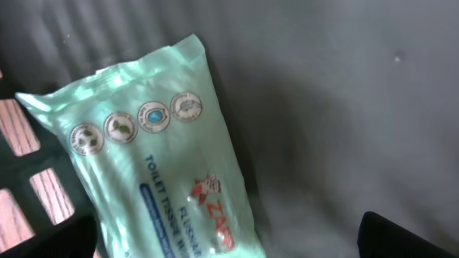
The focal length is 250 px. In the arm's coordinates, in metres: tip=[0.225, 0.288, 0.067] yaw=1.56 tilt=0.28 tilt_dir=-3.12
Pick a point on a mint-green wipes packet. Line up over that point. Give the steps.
Mint-green wipes packet: pixel (154, 168)
Spot straight below the gripper: (223, 181)
Error right in the image ≈ -0.033 m
Error up in the image ≈ 0.014 m
Image right, in the arm's axes = (cos(yaw), sin(yaw)) = (cos(1.56), sin(1.56)) = (0.011, 1.000)
Image up, in the arm's axes = (-sin(yaw), cos(yaw)) = (-1.000, 0.011)
Move = error right × image right + error up × image up = -0.033 × (0.011, 1.000) + 0.014 × (-1.000, 0.011) = (-0.014, -0.033) m
Goal = tip + move = (0.225, 0.288) + (-0.014, -0.033) = (0.211, 0.255) m
Distance to move = √((-0.014)² + (-0.033)²) = 0.036 m
Lined up before the move (within 0.02 m)? 0.036 ≥ 0.02, so no
